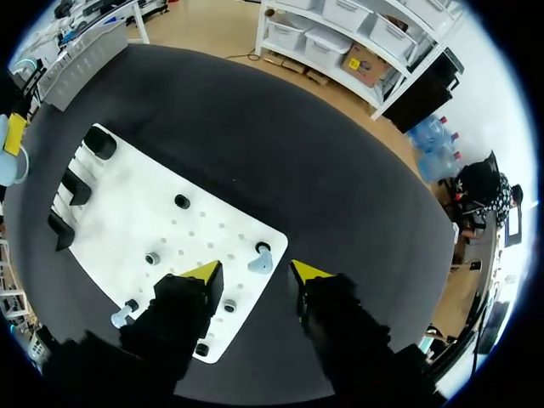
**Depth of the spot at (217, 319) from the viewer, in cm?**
13.3 centimetres from the camera.

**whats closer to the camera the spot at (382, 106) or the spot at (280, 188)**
The spot at (280, 188) is closer.

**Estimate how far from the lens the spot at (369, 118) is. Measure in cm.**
About 119.6 centimetres.

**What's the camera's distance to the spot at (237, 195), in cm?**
I'd say 16.7 centimetres.

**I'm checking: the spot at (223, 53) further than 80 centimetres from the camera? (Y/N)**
Y.

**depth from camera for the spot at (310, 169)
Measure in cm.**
18.1 centimetres.

